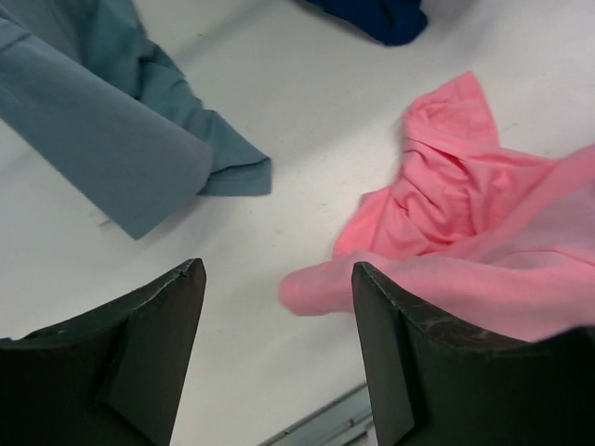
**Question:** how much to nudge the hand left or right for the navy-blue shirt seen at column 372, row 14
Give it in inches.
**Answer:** 4.2 to the right

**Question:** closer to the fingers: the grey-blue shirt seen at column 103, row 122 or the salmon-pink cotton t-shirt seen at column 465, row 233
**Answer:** grey-blue shirt

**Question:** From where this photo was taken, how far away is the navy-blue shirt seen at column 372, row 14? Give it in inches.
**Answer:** 18.3

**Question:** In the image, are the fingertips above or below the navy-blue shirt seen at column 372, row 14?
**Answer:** below

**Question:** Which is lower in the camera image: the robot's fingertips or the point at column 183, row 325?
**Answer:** the point at column 183, row 325

